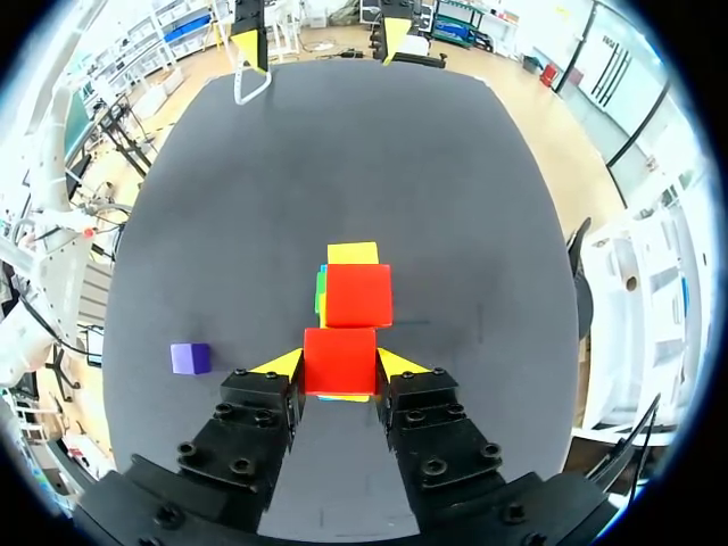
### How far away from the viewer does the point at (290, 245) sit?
The estimated depth of the point at (290, 245) from the camera is 24.4 centimetres.

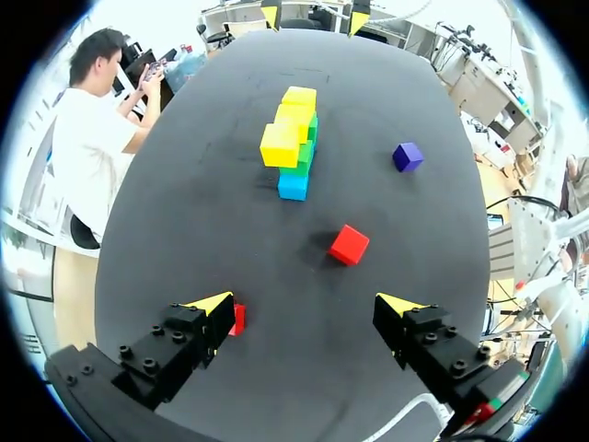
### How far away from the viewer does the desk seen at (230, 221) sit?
The estimated depth of the desk seen at (230, 221) from the camera is 22.4 centimetres.

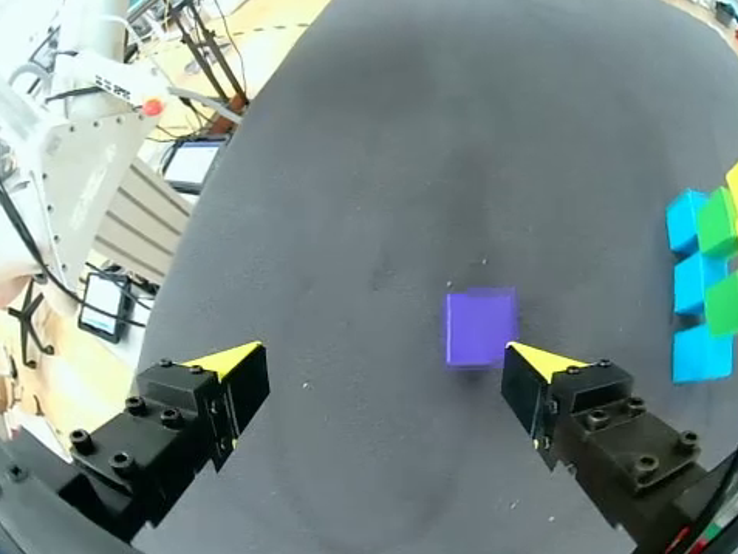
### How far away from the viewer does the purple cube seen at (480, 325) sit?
The estimated depth of the purple cube seen at (480, 325) from the camera is 12.9 centimetres.

